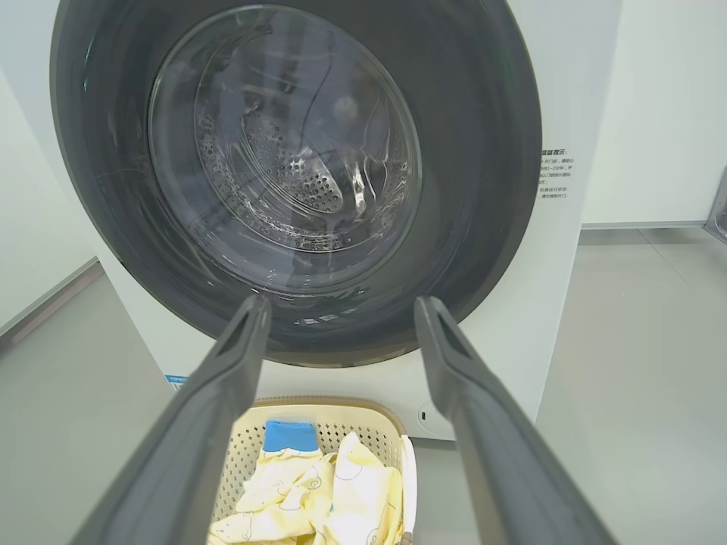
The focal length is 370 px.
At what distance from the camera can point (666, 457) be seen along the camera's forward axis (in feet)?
1.812

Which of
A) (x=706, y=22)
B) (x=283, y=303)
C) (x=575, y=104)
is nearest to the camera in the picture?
(x=575, y=104)

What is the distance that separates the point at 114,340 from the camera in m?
0.841

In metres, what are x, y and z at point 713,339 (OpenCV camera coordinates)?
(0.643, 0.124, 0.729)

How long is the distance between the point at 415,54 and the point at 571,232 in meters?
0.211

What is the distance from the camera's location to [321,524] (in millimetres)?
398

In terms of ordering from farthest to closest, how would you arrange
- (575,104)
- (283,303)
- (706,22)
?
(706,22) → (283,303) → (575,104)

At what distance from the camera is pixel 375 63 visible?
0.961 ft

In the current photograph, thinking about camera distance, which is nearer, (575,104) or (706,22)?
(575,104)

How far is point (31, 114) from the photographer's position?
0.343 meters

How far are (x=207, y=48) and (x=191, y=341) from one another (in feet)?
1.211

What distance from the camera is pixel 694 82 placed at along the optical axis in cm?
79.7

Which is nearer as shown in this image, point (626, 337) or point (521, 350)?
point (521, 350)

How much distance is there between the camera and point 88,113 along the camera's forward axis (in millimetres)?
321

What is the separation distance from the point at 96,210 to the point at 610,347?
85.4cm

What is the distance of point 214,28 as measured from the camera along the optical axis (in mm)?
296

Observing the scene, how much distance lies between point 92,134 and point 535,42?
39.4 centimetres

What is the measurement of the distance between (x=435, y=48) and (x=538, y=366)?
361mm

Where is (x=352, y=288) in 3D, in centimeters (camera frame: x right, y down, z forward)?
(-1.4, 1.7, 42.5)

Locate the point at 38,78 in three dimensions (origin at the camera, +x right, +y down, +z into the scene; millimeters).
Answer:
(-318, -191, 323)

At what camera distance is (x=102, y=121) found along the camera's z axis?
0.329 metres

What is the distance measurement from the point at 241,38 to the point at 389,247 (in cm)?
23.5

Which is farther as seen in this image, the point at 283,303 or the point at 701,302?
the point at 701,302
